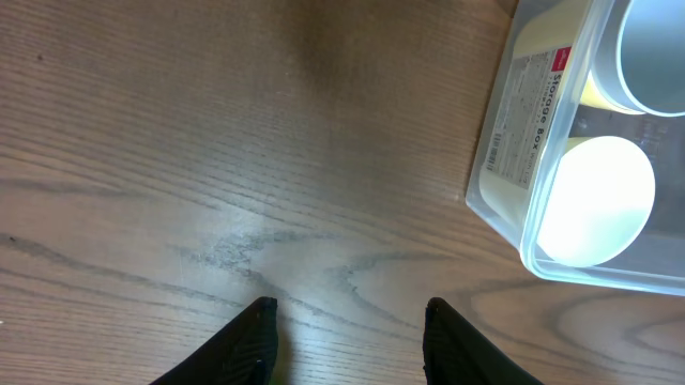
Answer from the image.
Q1. Is the spot at pixel (x=556, y=240) nearer to the camera than the spot at pixel (x=665, y=167), or the other way round? Tell me briefly.
A1. the spot at pixel (x=556, y=240)

Q2. How far away from the viewer does the spot at pixel (x=369, y=327) sit? Tell me briefly.
A2. About 30.6 centimetres from the camera.

Q3. How far back from the lens is the spot at pixel (x=299, y=18)? Tell me briefly.
A3. Somewhere near 23.1 centimetres.

